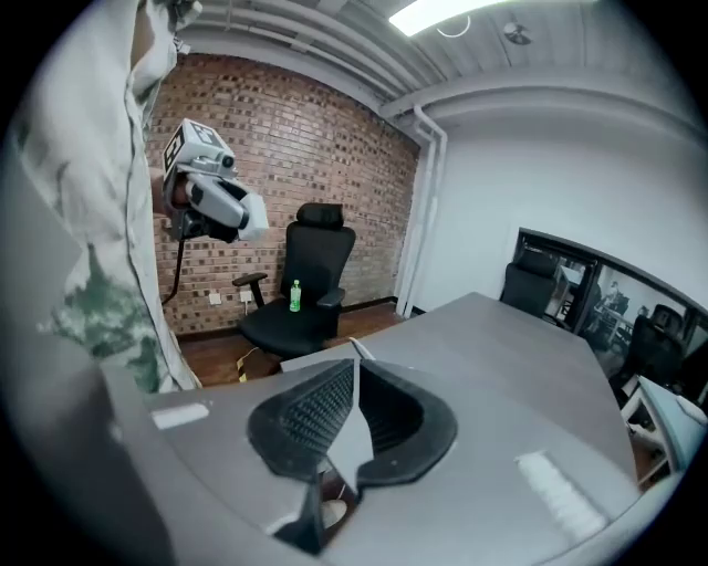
[request] Estimate depth: the point at (319, 251).
[reply] 1004 millimeters
[request] What's the distance from my viewpoint to the green bottle? It may not be in the frame, in which case answer absent.
[reply] 981 millimeters
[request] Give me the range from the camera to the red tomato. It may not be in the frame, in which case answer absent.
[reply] absent
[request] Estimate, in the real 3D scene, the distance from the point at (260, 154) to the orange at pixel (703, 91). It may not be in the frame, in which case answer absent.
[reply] absent
